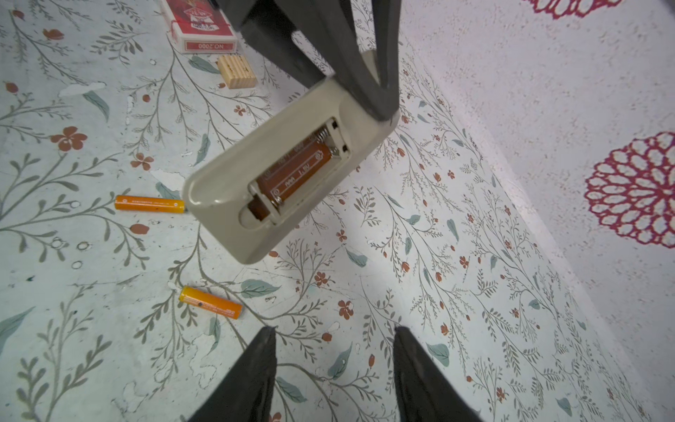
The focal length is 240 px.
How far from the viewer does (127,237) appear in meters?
0.170

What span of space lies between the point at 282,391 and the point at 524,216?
518 mm

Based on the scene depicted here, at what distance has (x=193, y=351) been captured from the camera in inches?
6.42

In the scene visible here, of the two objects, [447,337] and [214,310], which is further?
[447,337]

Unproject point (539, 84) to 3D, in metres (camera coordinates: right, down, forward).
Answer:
(0.373, -0.206, 0.430)

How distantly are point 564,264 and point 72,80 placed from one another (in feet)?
2.472

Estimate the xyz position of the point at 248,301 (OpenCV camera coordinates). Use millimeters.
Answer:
(-70, 73, 190)

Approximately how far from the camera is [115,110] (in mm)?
199

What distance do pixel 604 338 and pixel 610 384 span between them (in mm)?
82

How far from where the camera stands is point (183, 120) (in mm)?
223

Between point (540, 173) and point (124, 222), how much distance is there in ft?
2.092

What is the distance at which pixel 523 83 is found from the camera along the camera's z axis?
44.6 cm

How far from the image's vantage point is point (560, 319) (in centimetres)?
38.9

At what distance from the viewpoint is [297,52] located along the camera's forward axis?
128 millimetres

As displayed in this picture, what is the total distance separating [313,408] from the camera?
0.183m

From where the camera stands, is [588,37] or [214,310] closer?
[214,310]

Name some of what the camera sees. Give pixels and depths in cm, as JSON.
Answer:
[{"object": "remote control", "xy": [255, 182], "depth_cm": 10.0}]

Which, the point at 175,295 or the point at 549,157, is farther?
the point at 549,157
